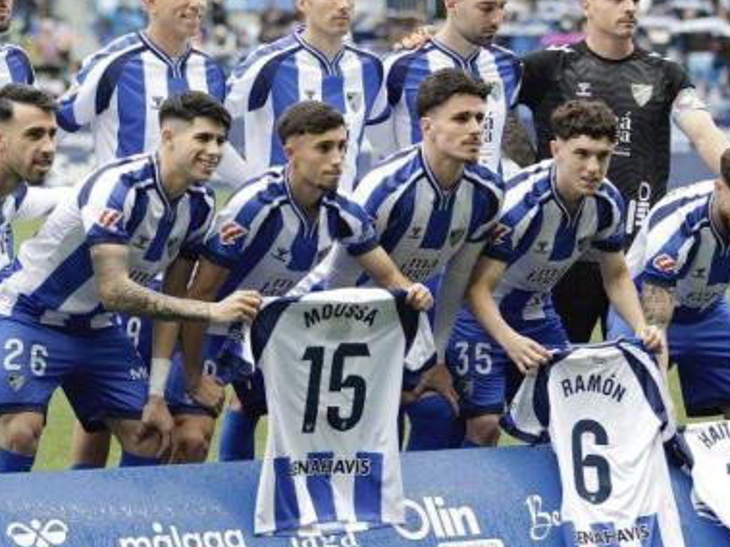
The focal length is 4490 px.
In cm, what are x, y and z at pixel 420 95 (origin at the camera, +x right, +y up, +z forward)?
(21, 66, 1661)

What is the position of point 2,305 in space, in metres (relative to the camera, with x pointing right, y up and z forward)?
(-1.33, -0.12, 16.56)

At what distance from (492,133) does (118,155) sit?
1.65 metres

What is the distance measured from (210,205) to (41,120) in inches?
53.1

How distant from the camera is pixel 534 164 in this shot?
18.9 m

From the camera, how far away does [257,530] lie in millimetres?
15022

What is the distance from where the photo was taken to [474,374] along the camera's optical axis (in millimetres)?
17737

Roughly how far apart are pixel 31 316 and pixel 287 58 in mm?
3000

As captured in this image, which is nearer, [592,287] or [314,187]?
[314,187]

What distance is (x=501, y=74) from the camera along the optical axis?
19.4 m

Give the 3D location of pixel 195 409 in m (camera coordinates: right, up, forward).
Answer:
(-0.62, -0.50, 16.56)

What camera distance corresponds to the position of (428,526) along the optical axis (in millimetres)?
15556

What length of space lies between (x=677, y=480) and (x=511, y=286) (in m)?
1.54

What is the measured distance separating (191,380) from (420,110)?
1346 millimetres

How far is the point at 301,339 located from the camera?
1513 centimetres

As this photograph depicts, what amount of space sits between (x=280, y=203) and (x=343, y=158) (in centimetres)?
89

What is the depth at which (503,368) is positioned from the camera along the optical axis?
17.9m

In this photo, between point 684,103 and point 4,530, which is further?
point 684,103

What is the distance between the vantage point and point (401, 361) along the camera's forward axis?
1551 cm

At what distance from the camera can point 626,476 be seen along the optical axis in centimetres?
1629

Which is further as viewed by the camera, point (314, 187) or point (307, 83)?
point (307, 83)
